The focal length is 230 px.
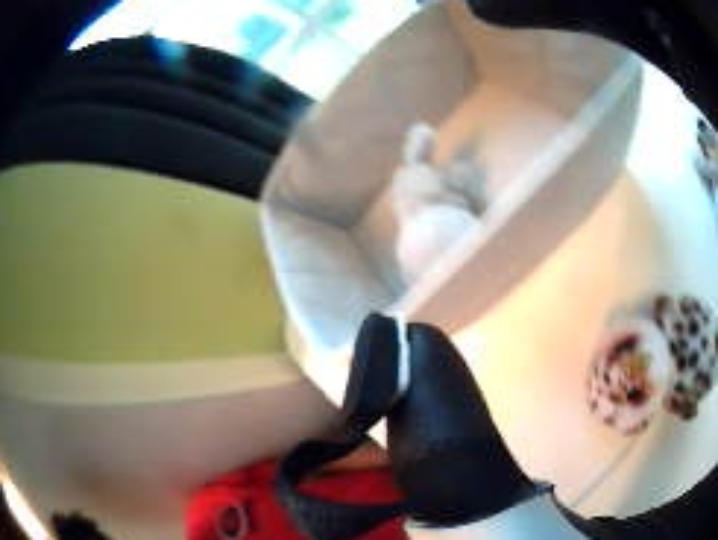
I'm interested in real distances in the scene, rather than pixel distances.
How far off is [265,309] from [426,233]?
0.429 m

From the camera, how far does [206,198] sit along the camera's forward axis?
0.355 meters

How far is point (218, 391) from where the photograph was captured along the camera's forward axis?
33.6 centimetres

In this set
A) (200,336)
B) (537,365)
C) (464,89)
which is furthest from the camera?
(200,336)

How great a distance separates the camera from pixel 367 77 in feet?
0.742

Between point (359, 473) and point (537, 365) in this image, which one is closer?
point (537, 365)

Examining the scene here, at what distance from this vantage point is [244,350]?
0.481 m

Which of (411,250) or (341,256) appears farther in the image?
(341,256)

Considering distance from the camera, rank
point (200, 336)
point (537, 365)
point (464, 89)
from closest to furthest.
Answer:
point (537, 365) → point (464, 89) → point (200, 336)

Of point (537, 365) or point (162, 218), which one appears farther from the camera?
point (162, 218)

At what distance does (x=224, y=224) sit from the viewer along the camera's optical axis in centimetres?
38.9

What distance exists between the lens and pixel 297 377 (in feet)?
1.539

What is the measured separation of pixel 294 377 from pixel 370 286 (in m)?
0.323

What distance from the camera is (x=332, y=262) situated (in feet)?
0.934

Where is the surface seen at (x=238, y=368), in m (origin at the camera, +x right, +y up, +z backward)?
(-0.262, -0.216, -0.431)

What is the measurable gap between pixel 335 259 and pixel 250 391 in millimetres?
320

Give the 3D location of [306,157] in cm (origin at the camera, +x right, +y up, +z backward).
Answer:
(-6.6, 14.7, -27.1)

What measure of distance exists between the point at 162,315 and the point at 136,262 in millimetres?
115

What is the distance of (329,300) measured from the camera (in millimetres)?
227

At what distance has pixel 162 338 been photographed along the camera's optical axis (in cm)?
34.0

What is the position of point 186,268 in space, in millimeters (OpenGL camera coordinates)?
(-323, 6, -355)

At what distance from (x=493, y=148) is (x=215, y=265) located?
1.633 feet

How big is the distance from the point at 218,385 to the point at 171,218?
32.5 cm
